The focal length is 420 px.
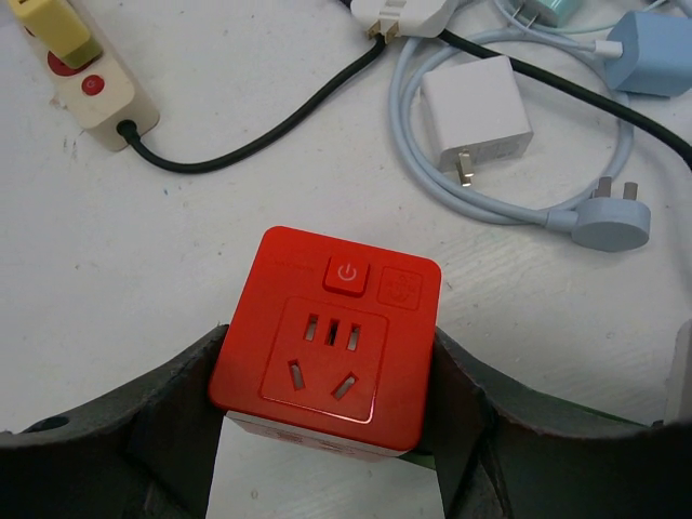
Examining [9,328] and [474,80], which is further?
[9,328]

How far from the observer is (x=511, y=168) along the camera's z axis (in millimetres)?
262

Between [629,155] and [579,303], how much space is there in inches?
3.90

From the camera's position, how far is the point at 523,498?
6.4 cm

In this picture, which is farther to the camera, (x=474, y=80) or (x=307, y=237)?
(x=474, y=80)

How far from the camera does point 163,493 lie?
8.5cm

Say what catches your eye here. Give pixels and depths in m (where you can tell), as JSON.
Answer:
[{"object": "white charger", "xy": [477, 114], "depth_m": 0.244}, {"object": "red cube plug", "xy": [346, 314], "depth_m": 0.122}, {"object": "pale blue plug", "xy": [616, 221], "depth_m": 0.212}, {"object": "desk", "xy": [131, 270], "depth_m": 0.275}, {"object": "black cord", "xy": [270, 135]}, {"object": "beige strip", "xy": [93, 93], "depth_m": 0.280}]

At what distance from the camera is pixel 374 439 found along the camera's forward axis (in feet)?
0.362

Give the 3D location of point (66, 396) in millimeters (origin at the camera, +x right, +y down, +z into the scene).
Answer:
(-177, 82, 258)

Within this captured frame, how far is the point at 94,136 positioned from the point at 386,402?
0.921 feet

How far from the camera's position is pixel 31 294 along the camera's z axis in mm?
279

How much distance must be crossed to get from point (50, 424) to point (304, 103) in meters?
0.262

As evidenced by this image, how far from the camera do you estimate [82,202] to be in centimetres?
29.4

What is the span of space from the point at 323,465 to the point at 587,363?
0.504 feet

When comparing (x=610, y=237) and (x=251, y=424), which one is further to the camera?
(x=610, y=237)

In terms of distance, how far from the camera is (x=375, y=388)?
0.115 m

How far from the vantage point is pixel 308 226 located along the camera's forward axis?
0.268 m

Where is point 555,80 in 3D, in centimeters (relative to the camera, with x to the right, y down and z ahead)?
(12.5, -11.2, 25.7)
